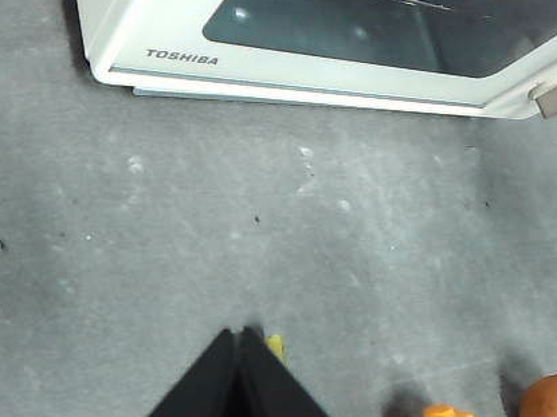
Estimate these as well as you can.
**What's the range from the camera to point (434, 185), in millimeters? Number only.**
472

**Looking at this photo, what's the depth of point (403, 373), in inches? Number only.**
15

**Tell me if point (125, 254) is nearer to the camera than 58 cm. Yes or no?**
Yes

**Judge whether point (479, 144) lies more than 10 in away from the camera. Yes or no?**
Yes

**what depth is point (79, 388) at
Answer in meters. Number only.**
0.28

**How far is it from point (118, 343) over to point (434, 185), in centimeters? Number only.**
28

